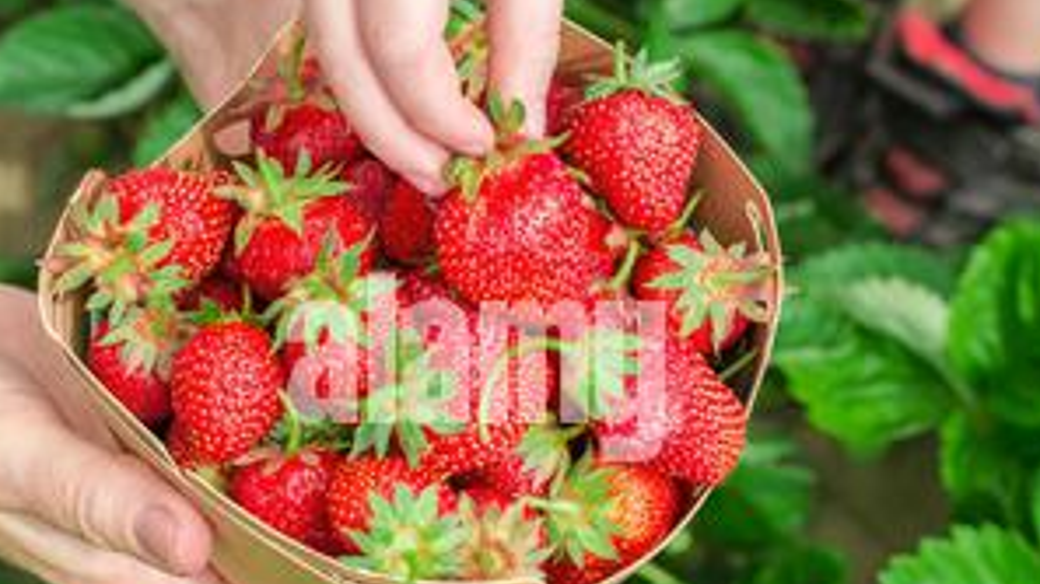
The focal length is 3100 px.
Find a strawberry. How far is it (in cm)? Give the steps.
Position in the image: (520, 225)
Opposite edges: (481, 162), (562, 298)
Span in pixels = sqrt((562 - 481)^2 + (298 - 162)^2) = 158 px
Physical span ≈ 3.6 cm
Distance from the camera = focal length * physical span / span in pixels = 3100 * 3.6 / 158 = 70.6 cm
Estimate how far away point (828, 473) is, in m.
1.101
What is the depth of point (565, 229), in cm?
70.5
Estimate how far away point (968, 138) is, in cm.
108.3
